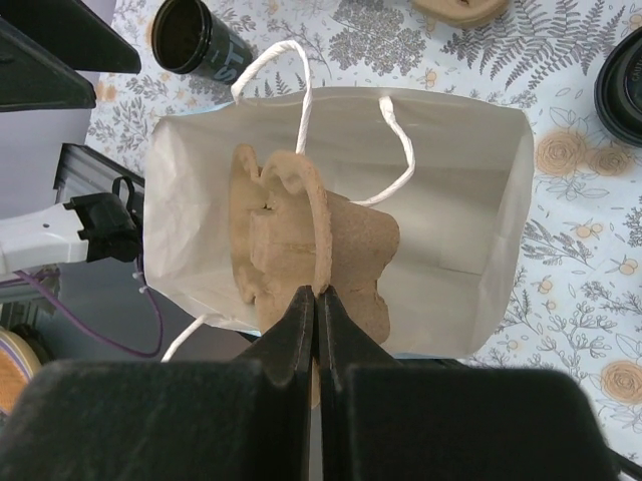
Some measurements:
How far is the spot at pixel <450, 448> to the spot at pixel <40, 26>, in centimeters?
30

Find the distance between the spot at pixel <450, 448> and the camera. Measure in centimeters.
3

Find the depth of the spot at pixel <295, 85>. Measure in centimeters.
51

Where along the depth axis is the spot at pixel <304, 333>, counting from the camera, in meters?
0.10

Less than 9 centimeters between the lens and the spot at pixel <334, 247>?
Nope

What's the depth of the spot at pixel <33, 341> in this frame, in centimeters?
79

